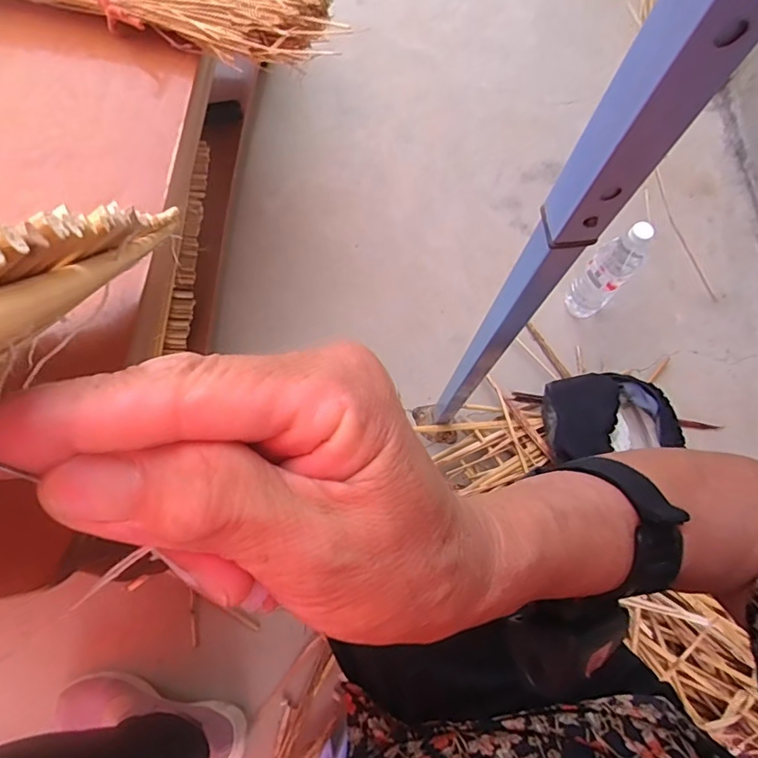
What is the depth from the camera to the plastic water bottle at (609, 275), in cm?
85.5
